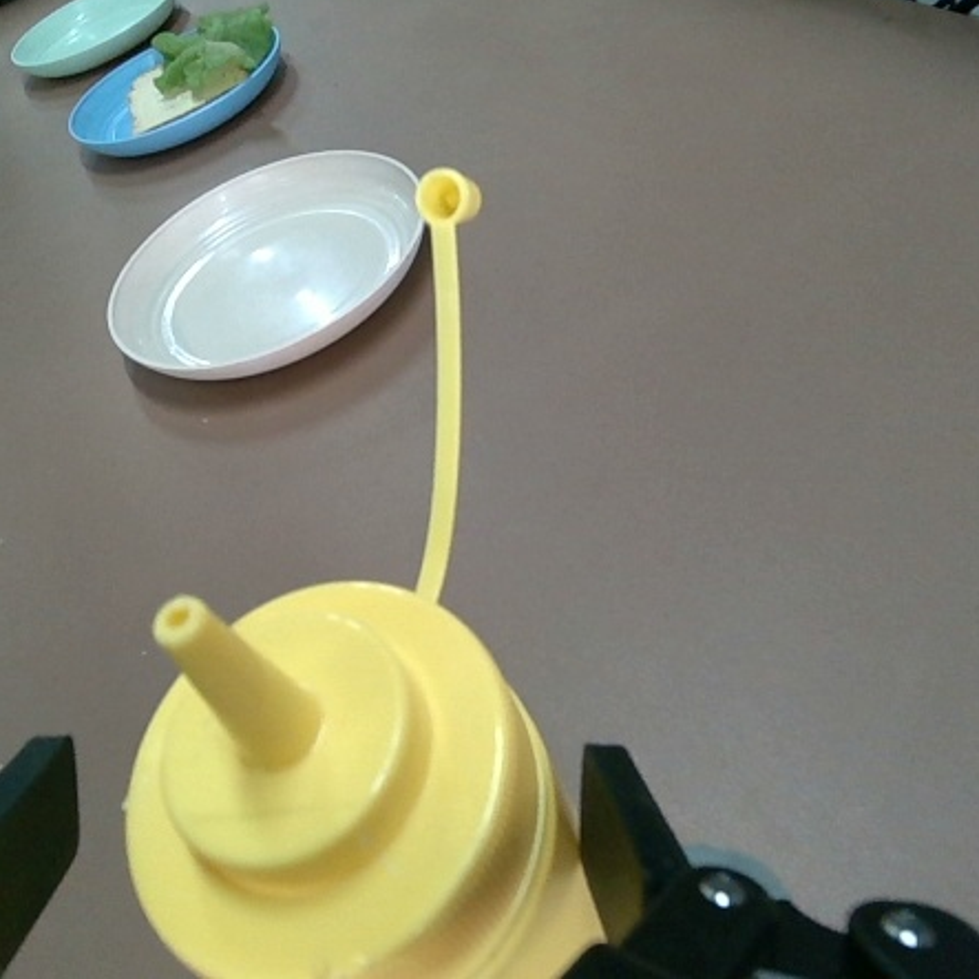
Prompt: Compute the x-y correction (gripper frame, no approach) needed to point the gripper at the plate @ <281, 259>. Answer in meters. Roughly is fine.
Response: left 0.05 m, up 0.13 m

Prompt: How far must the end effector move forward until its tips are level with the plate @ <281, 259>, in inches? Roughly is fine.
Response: about 15 in

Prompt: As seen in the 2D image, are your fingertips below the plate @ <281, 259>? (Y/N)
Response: Y

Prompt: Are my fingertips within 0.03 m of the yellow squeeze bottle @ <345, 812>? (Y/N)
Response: N

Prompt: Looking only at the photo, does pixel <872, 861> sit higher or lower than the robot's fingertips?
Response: lower

